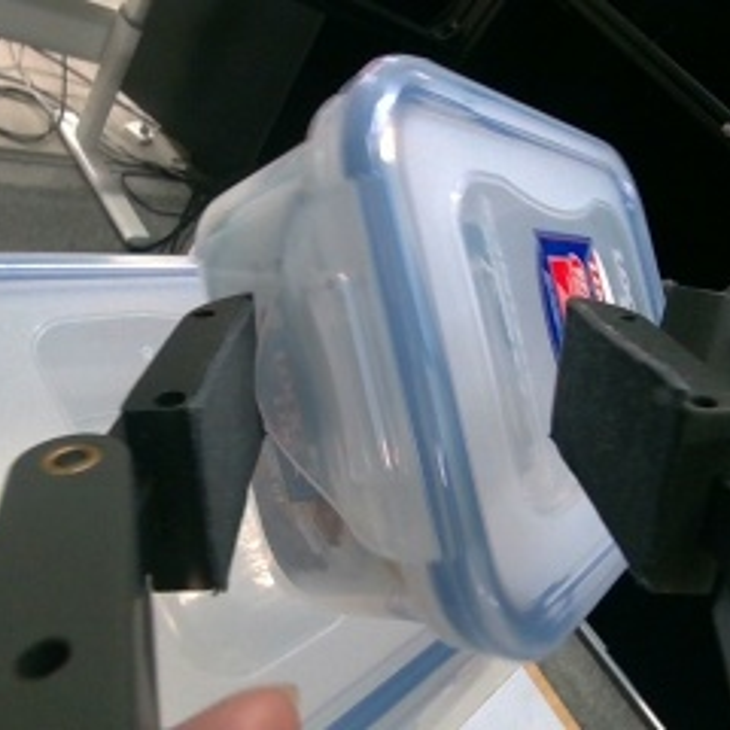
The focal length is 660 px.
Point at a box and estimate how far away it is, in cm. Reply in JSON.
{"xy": [412, 241], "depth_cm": 10.2}
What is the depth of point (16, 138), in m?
1.671
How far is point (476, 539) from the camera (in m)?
0.109
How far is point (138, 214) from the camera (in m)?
1.761
